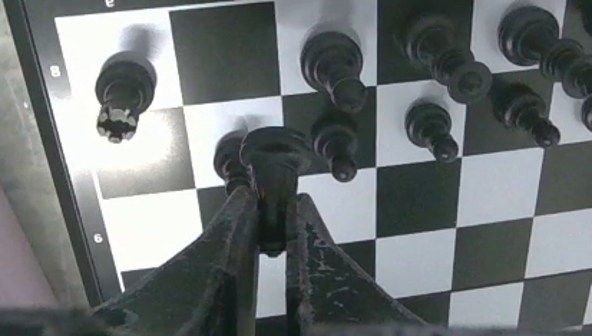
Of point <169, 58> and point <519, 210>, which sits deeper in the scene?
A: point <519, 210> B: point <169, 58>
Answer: A
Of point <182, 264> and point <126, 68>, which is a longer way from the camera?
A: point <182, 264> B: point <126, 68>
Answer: B
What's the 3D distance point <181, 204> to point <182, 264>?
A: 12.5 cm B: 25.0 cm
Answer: A
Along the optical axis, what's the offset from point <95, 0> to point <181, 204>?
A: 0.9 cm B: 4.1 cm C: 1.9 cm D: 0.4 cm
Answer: B
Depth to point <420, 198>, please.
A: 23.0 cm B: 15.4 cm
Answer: A
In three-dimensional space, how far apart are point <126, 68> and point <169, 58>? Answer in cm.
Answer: 1.3 cm
